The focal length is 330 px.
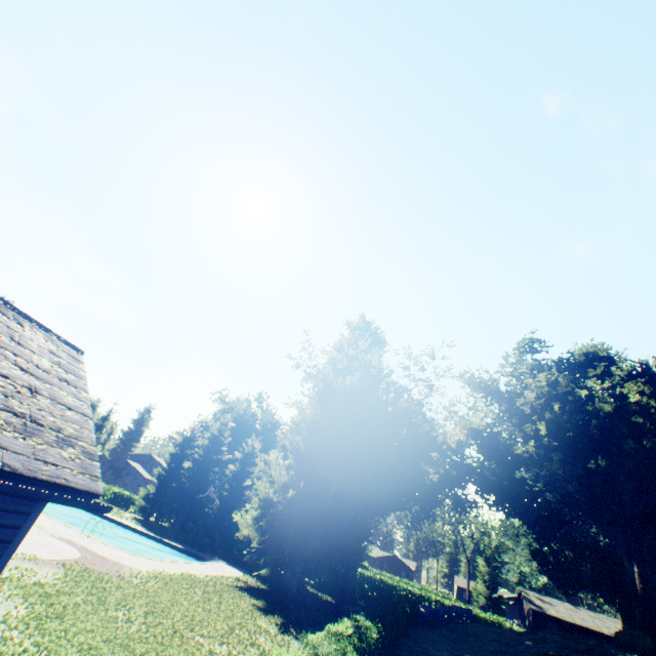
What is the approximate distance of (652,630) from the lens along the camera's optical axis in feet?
87.9

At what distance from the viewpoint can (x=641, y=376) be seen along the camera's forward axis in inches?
1277

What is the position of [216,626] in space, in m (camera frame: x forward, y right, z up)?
(12.56, -4.26, -11.44)

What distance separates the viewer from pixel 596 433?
1329 inches

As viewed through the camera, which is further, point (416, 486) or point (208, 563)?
point (416, 486)

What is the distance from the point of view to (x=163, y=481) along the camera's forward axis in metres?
40.4

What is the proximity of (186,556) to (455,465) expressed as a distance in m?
33.3

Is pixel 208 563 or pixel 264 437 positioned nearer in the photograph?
pixel 208 563

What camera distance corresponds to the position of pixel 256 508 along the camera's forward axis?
23.1 m

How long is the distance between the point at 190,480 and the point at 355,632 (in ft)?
112

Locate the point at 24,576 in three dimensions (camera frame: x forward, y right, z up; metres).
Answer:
(11.26, -10.43, -8.53)

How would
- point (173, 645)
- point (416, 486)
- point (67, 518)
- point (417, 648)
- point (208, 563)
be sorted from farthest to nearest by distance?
point (416, 486) > point (67, 518) > point (208, 563) > point (417, 648) > point (173, 645)

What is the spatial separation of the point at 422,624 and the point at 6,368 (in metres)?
40.7

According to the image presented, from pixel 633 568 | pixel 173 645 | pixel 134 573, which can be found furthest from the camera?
pixel 633 568

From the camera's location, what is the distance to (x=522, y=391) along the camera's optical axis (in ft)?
148

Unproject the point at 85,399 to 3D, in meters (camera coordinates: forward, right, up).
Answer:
(6.38, -4.71, -1.39)

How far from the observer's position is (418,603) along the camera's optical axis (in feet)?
101

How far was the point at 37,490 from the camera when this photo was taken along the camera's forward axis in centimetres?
418

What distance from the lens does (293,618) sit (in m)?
17.6

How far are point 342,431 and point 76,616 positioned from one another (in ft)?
66.2

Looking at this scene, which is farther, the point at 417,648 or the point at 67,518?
the point at 67,518

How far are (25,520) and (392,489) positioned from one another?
4914cm

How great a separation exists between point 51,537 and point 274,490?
45.2ft
